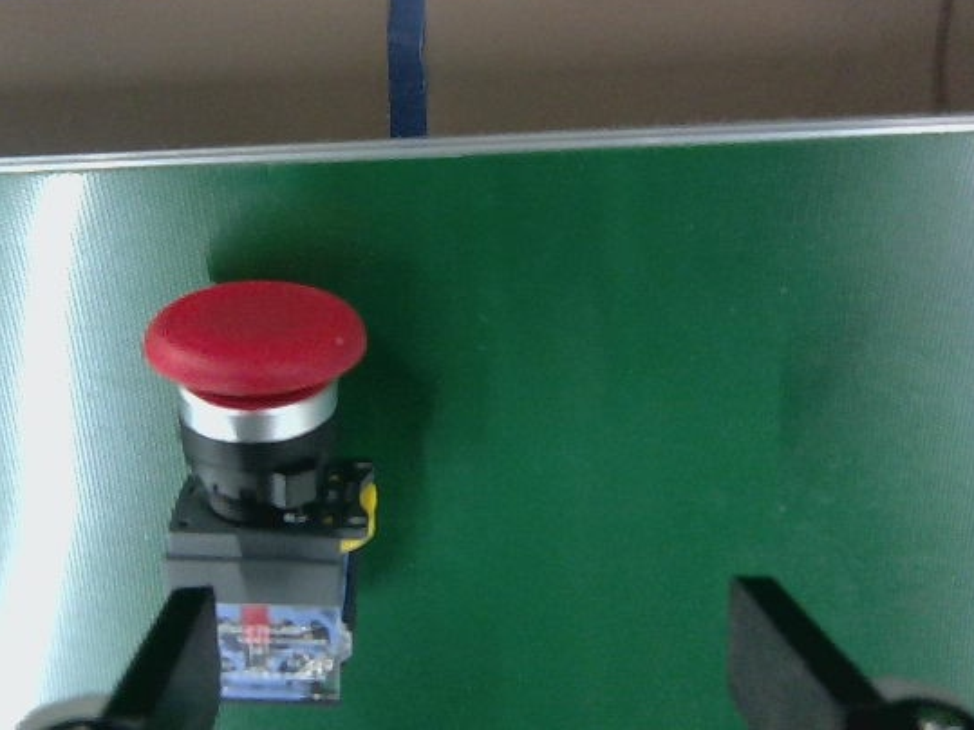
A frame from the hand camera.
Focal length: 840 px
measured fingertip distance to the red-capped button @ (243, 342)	6.5 centimetres
